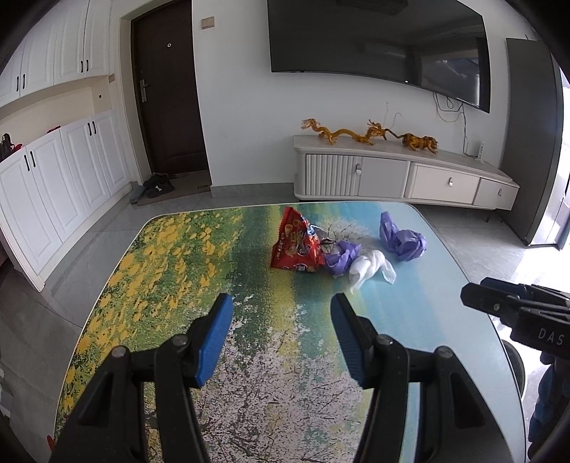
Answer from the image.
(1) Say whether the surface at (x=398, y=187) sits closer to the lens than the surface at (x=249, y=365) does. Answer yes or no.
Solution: No
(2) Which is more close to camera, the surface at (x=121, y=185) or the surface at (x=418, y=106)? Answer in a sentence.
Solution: Of the surface at (x=418, y=106) and the surface at (x=121, y=185), the one nearer the lens is the surface at (x=418, y=106).
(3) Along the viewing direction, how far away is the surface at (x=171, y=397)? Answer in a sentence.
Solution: From the viewpoint of this photo, the surface at (x=171, y=397) is 4.6 centimetres away.
